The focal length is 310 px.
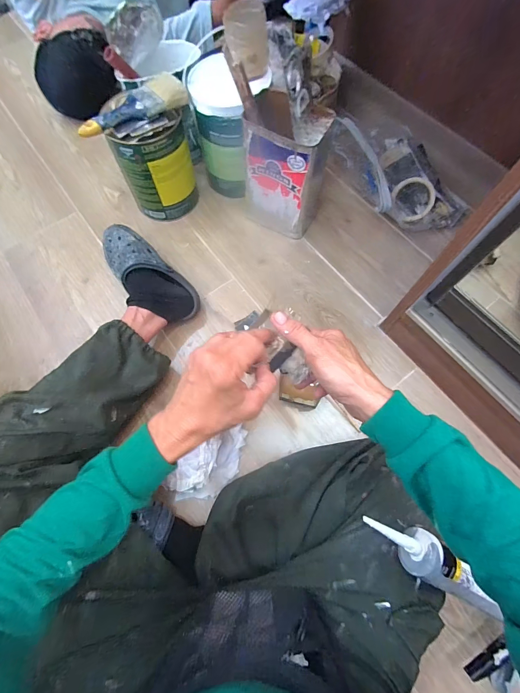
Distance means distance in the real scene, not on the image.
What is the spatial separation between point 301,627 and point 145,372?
415 millimetres

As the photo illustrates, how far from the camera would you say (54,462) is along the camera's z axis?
41.3cm

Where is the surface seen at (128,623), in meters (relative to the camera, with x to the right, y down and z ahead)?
(-0.158, 0.332, 0.370)

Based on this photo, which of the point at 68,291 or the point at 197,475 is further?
the point at 68,291

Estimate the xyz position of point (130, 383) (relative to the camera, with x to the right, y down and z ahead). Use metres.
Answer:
(-0.218, 0.061, 0.518)

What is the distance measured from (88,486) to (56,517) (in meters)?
0.033

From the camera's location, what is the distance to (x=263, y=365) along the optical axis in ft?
1.056

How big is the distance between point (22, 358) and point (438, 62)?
131.2 centimetres

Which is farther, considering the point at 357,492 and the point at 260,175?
the point at 260,175

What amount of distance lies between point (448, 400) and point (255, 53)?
76.7 cm

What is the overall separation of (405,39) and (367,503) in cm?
121.3

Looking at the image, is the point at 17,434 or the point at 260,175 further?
the point at 260,175

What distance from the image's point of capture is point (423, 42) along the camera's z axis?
2.807 ft

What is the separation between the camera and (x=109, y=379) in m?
0.500

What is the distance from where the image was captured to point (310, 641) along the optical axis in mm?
352

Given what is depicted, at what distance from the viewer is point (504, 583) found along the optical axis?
0.238 m

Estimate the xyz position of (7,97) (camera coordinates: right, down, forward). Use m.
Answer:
(-0.765, -0.753, 0.933)

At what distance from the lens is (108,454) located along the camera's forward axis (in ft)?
0.952

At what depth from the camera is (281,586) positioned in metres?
0.407

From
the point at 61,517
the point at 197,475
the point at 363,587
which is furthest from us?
the point at 197,475

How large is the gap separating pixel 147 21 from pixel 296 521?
38.58 inches

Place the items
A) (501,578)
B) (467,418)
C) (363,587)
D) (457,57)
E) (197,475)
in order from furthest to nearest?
(457,57) > (467,418) > (197,475) > (363,587) > (501,578)

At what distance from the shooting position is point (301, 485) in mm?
500
